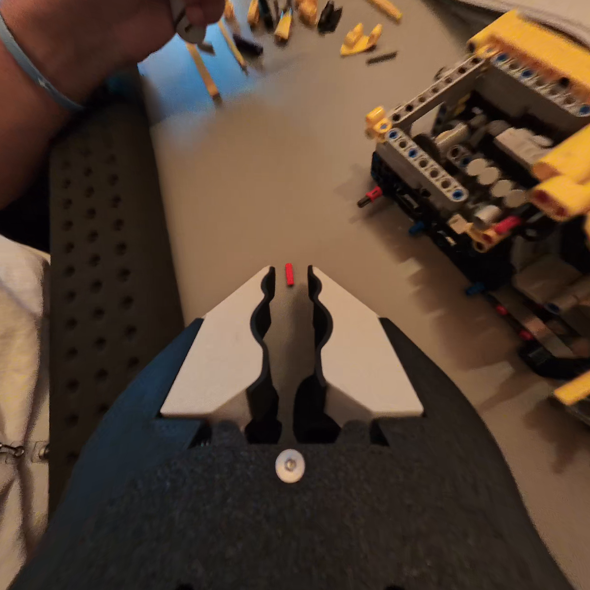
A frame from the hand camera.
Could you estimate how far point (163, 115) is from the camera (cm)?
23.9 centimetres
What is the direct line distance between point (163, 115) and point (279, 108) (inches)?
4.7 inches
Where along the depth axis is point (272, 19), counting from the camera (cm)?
23.1 centimetres
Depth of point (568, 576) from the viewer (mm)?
107 millimetres
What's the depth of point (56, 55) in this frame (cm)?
18.8 centimetres
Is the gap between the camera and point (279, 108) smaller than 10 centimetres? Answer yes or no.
no
